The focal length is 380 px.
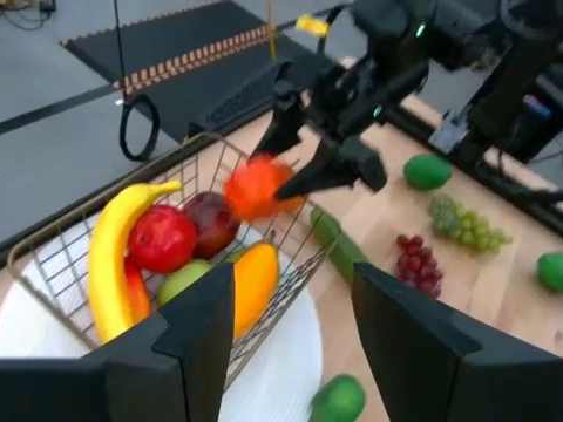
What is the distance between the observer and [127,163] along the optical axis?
1670 mm

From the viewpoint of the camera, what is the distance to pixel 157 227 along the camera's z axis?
39.8 centimetres

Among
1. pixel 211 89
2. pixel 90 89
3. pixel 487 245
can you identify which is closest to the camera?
pixel 487 245

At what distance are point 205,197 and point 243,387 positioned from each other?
23.1cm

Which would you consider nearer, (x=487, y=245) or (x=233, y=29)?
(x=487, y=245)

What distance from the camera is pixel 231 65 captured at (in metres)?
2.422

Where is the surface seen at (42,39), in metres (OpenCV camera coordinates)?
(-1.338, -0.964, 2.051)

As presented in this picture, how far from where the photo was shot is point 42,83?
1.829 meters

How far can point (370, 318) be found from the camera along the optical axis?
9.6 centimetres

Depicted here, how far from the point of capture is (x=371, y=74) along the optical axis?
1.262 feet

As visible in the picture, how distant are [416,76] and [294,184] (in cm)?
16.1

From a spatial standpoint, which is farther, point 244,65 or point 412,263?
point 244,65

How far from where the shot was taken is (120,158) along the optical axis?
167.8 cm

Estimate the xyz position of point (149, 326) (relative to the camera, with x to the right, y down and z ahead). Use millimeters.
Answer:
(-24, 21, 66)

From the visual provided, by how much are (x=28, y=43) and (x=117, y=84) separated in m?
0.553

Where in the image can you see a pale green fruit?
(182, 281)

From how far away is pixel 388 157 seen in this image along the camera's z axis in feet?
2.599

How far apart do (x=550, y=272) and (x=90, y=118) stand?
72.86 inches
